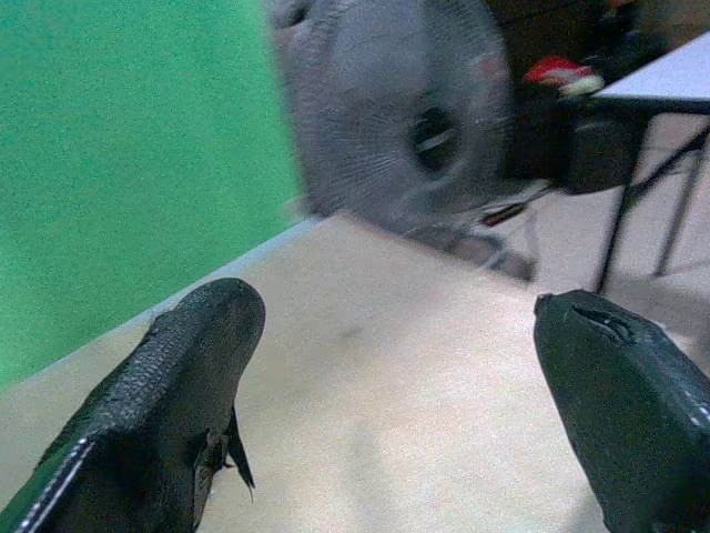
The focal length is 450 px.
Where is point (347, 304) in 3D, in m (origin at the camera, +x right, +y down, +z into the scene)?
(-0.008, 0.029, 0.356)

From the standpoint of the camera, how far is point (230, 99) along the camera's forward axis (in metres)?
0.390

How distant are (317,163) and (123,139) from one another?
0.789ft

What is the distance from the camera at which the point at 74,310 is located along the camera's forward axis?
0.351 metres

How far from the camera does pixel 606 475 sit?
0.074 metres

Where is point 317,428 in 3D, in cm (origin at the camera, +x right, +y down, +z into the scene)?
(-2.3, 9.4, 26.3)

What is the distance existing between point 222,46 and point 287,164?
0.121 meters

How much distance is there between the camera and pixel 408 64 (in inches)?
23.09

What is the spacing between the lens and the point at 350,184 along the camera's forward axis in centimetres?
57.0

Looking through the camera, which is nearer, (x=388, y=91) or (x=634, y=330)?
(x=634, y=330)

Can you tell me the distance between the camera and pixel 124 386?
0.061 metres

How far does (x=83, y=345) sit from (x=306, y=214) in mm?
239

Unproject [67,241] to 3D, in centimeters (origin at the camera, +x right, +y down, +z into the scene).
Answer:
(-21.7, -2.0, 33.4)

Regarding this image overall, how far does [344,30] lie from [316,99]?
9.2 cm

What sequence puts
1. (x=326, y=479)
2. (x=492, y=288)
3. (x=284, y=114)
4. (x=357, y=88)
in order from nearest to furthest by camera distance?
(x=326, y=479) < (x=492, y=288) < (x=284, y=114) < (x=357, y=88)

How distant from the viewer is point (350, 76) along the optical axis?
54.6 cm

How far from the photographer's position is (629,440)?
68 millimetres

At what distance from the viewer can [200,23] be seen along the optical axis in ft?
1.167

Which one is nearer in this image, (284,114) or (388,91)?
(284,114)

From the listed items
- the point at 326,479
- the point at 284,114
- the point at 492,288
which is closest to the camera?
the point at 326,479

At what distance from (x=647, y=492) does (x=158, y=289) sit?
1.298 feet

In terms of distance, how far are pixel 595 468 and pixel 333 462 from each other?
18.7 cm

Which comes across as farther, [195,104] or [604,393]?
[195,104]
